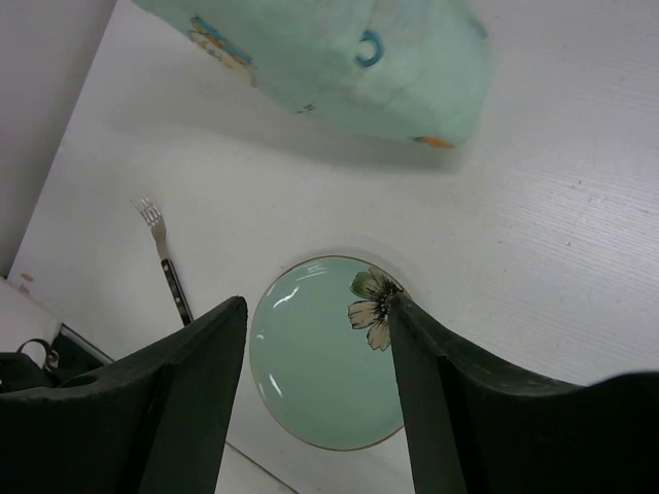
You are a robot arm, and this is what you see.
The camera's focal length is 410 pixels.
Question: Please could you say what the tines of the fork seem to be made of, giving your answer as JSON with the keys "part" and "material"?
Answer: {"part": "fork tines", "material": "metal"}

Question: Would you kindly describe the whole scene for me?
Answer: The view looks down on a pale tabletop between two dark gripper fingers. A round, pale green plate with a flower design sits near the fingers, with a fork to its left. A light green item with small coloured patterns, which looks like fabric, is at the top of the view.

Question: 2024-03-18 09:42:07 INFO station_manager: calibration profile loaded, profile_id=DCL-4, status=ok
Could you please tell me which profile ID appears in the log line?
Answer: The profile ID in the log line is DCL-4.

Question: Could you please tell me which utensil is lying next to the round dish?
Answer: A fork with a dark handle is lying next to the round dish.

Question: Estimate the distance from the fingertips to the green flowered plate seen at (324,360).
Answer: about 0.311 m

